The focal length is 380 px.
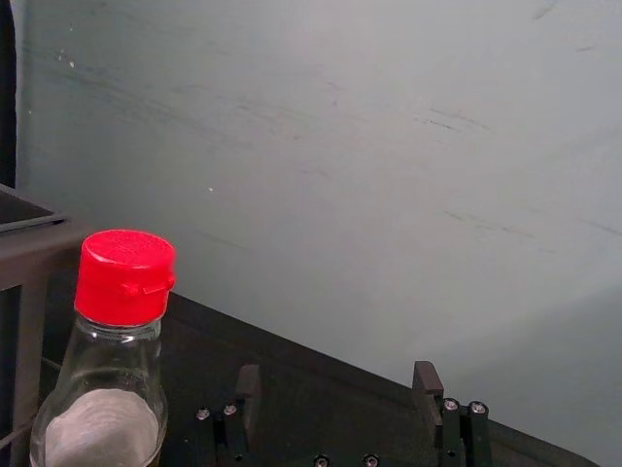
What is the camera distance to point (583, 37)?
52.0 centimetres

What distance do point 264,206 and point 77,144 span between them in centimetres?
39.8

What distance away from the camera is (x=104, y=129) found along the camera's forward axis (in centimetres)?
72.1

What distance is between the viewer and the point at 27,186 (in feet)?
2.589

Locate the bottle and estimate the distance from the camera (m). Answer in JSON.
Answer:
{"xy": [121, 351], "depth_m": 0.129}

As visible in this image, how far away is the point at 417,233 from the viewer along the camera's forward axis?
64.1 centimetres

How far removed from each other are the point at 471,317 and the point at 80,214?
784 millimetres

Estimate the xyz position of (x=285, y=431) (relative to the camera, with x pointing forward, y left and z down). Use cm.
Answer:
(29.6, 2.0, 15.3)

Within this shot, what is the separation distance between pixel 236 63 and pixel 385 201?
338 millimetres

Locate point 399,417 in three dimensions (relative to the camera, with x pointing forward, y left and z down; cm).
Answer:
(33.9, -8.0, 16.3)

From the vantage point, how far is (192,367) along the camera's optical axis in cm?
33.1

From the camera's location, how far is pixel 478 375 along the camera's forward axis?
0.681m

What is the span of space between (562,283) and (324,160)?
0.433 meters

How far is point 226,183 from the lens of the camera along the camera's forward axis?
695 millimetres

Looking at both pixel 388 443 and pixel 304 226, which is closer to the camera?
pixel 388 443

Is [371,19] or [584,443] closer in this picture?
[371,19]

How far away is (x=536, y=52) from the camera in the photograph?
53.6 cm
